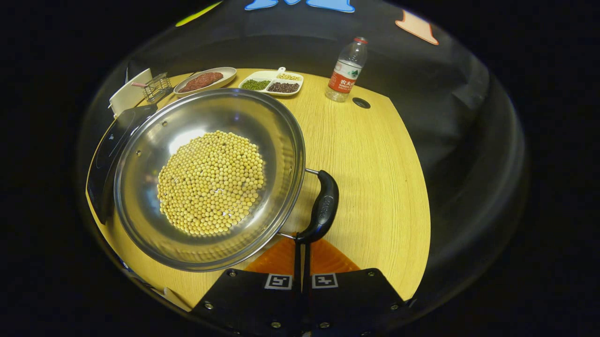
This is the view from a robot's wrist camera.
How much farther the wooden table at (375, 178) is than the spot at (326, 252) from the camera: 13.2 cm.
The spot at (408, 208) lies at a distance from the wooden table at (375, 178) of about 9.0 cm.
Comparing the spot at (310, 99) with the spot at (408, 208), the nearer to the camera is the spot at (408, 208).
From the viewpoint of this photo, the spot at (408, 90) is 35.9 cm away.
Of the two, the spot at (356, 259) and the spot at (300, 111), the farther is the spot at (300, 111).
